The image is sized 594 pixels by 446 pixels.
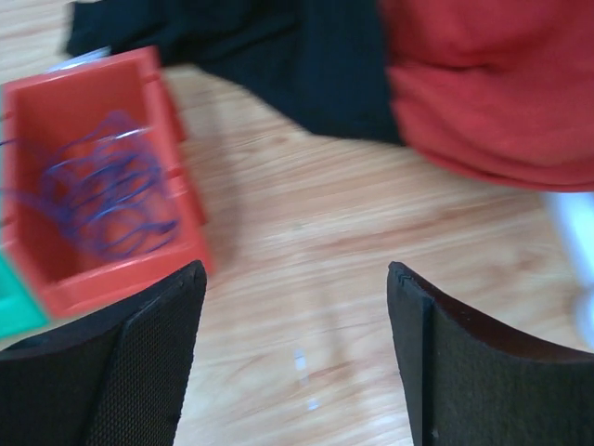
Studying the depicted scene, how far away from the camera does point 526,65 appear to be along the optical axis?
0.326 m

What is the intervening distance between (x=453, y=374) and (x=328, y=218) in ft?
0.840

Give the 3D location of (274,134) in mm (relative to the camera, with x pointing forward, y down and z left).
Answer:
(371, -82, 21)

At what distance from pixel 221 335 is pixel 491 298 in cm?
20.7

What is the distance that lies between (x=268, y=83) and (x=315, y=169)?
0.097 metres

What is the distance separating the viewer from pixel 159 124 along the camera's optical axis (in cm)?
29.0

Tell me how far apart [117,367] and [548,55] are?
35.2 cm

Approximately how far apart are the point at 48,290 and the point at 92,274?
2.9 centimetres

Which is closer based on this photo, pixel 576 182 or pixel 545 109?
pixel 576 182

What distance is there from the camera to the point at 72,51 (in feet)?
1.224

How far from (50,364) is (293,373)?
0.807 ft

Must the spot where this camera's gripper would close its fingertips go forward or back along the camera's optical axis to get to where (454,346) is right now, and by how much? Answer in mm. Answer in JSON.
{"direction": "back", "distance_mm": 70}

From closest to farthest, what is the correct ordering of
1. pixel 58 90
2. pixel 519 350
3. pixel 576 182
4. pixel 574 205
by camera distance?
pixel 519 350 < pixel 576 182 < pixel 574 205 < pixel 58 90

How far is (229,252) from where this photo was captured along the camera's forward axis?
12.98 inches

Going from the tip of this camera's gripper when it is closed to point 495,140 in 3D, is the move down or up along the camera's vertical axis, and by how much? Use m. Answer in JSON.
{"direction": "up", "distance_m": 0.068}

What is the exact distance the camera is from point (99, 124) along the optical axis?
14.19 inches

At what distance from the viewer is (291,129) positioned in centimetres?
37.1

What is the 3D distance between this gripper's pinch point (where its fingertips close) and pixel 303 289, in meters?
0.167

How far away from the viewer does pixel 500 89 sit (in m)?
0.339

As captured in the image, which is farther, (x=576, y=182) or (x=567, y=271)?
(x=567, y=271)

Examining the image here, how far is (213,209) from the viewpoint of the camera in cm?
34.5

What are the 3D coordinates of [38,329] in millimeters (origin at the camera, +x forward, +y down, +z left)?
(299, 78, 190)

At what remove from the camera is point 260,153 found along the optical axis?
0.363m

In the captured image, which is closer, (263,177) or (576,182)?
(576,182)

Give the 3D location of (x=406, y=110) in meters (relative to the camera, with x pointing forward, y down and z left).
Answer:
(0.298, -0.085, -0.083)

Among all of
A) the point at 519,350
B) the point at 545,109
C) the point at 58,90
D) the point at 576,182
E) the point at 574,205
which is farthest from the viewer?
the point at 58,90

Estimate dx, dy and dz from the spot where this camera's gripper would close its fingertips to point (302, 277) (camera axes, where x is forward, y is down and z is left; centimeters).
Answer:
(16.7, 2.4, -0.4)
